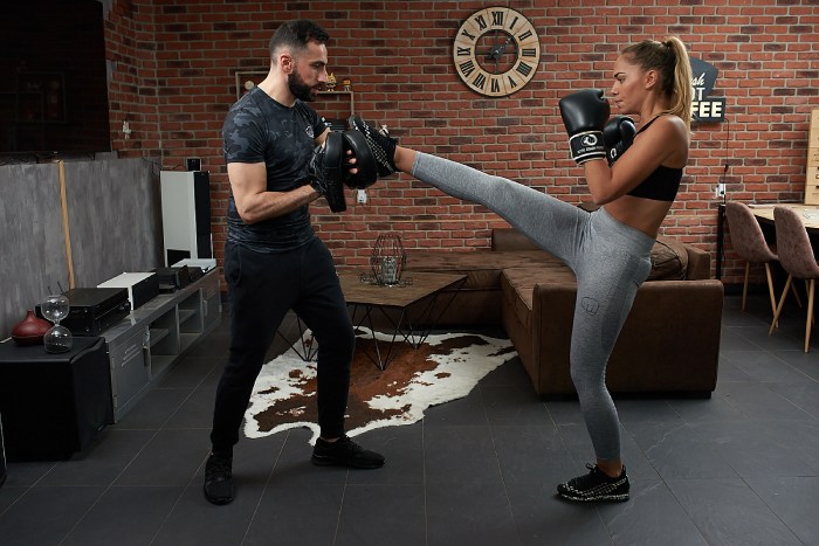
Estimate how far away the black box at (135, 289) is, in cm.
418.4
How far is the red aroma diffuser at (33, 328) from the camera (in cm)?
319.5
